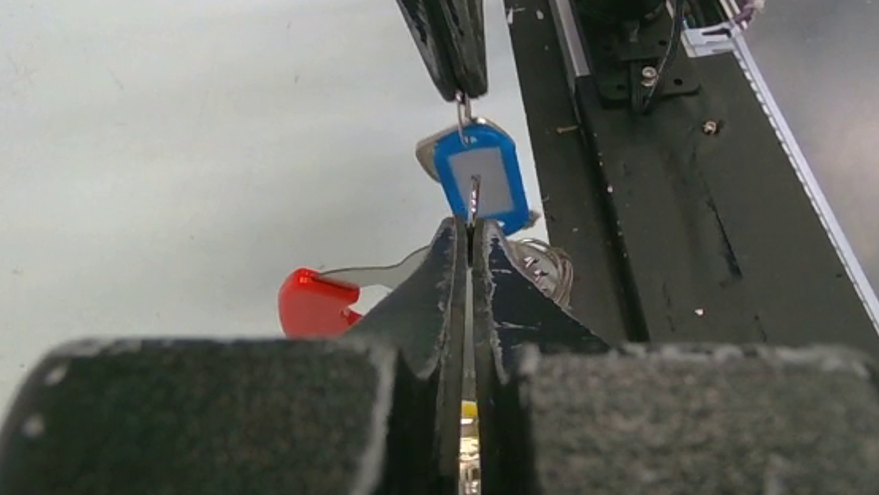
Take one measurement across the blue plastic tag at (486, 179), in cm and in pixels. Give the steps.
Physical size ≈ 2.0 cm
Opposite edges: (445, 192), (519, 170)
Apparent size = √((519 − 445)² + (192 − 170)²) = 77 px
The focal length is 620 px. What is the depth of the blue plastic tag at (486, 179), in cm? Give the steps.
Distance from the camera = focal length × physical size ÷ apparent size = 620 × 2.0 ÷ 77 = 16.1 cm
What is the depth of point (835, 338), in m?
0.316
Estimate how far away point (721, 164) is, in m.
0.386
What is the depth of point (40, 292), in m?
0.363
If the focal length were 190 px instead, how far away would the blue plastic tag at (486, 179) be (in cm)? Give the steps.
Distance from the camera = focal length × physical size ÷ apparent size = 190 × 2.0 ÷ 77 = 4.9 cm
